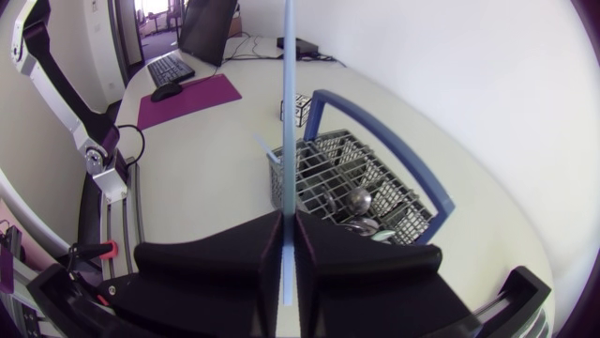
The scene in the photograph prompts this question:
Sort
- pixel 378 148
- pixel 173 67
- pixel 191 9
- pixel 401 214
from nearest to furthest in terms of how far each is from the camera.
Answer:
pixel 401 214 < pixel 378 148 < pixel 173 67 < pixel 191 9

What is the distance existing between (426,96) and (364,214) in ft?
2.076

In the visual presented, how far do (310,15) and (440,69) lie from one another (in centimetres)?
76.5

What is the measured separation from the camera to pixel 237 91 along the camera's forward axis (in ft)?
2.209

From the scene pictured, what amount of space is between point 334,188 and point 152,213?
1.099 ft

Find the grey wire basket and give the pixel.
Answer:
(369, 178)

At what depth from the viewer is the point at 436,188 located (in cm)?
14.7

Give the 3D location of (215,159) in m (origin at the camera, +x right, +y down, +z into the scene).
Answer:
(-0.168, 0.002, 0.450)

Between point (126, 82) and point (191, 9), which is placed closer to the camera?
point (191, 9)

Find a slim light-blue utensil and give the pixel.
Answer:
[288,112]

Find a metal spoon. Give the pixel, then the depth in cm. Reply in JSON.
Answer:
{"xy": [359, 199], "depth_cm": 21.5}

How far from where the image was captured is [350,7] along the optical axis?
751mm

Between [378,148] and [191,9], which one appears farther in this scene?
[191,9]

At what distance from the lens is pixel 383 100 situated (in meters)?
0.704

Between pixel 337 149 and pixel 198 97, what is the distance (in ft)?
1.727

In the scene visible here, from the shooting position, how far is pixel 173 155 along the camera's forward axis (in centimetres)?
44.9

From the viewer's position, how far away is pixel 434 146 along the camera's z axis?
0.533 m

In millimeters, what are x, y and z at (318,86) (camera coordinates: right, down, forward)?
(97, -258, 736)

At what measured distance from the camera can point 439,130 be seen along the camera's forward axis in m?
0.604

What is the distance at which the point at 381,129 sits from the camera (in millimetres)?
189
